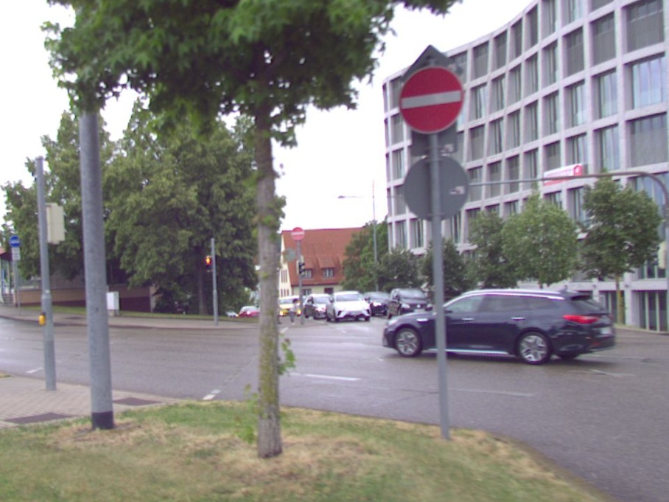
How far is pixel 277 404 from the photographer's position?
8902 mm

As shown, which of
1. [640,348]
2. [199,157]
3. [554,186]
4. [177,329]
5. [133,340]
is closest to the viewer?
[640,348]

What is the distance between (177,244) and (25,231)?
28.0ft

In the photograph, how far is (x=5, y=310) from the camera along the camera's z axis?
39.8m

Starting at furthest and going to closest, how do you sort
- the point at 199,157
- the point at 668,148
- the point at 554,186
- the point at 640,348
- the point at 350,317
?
the point at 554,186 > the point at 668,148 > the point at 350,317 > the point at 199,157 > the point at 640,348

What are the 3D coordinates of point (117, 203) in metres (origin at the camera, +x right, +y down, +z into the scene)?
(-9.80, -2.10, 32.29)

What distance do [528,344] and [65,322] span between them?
23.4m

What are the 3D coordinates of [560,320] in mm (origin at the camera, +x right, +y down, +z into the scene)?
(4191, 1297, 14784)

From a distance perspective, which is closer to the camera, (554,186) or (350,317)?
(350,317)

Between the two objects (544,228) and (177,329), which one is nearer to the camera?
(177,329)

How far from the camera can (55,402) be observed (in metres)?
9.46

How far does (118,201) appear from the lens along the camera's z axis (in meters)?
32.4

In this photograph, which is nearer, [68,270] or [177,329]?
[177,329]

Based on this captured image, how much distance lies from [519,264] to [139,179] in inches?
799

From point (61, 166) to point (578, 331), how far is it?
28.4 metres

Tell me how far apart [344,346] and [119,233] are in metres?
18.2

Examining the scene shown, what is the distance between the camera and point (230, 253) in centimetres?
3482

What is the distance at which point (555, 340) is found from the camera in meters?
14.8

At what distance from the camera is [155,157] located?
34.2 meters

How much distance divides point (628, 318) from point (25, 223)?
97.3 ft

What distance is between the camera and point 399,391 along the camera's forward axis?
1119 cm

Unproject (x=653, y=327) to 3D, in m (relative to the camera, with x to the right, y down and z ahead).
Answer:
(5.67, 1.37, 14.38)

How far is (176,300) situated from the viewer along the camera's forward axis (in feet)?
163
